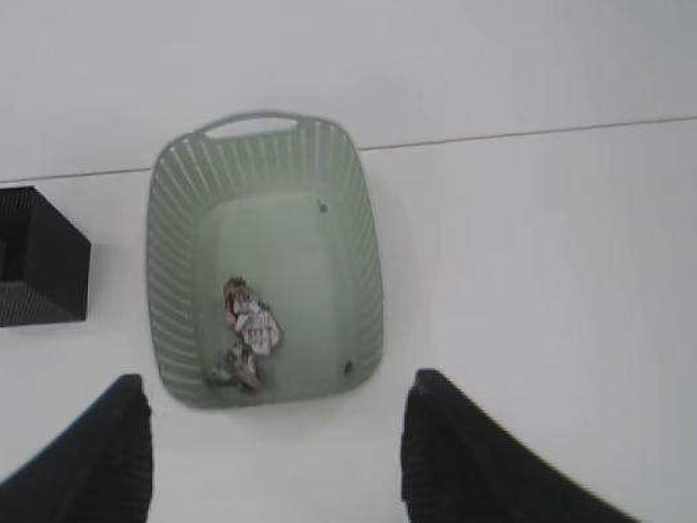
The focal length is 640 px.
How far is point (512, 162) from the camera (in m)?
0.53
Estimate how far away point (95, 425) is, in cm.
9.6
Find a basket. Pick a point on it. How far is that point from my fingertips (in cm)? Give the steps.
Where the fingertips would meet: at (273, 390), depth: about 12.1 cm
Basket: at (179, 227), depth: about 49.9 cm
Forward = object depth - fingertip depth = 49.9 - 12.1 = 37.8 cm
Right of the fingertips: about -7.7 cm
Down from the fingertips: about -4.7 cm
Distance = sqrt(forward^2 + right^2 + down^2) = sqrt(37.8^2 + (-7.7)^2 + (-4.7)^2) = 38.9 cm
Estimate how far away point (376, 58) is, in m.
0.58
